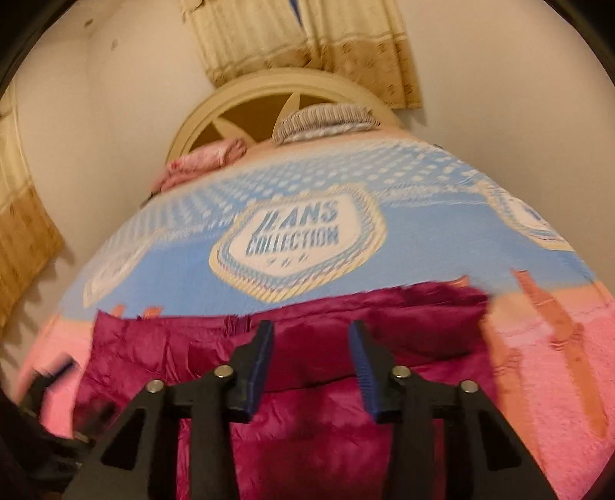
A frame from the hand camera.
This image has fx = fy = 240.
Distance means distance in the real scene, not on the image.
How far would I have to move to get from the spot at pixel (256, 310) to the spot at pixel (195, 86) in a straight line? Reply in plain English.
Just about 181.3cm.
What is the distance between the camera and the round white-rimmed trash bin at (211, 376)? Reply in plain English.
I can't find the round white-rimmed trash bin in this picture.
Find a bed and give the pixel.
(185, 277)
